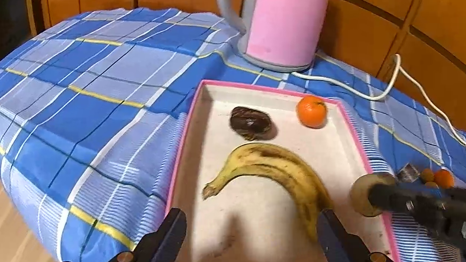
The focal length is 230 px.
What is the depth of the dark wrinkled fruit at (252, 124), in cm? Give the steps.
Physical size ≈ 4.5 cm
Endpoints: (229, 118), (271, 130)
Size in the image = √((271 - 229)² + (130 - 118)²) = 44 px
Distance from the camera = focal length × physical size / size in the image = 230 × 4.5 / 44 = 23.5 cm
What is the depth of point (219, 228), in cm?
17.7
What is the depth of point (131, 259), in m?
0.070
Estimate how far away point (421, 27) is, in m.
0.354
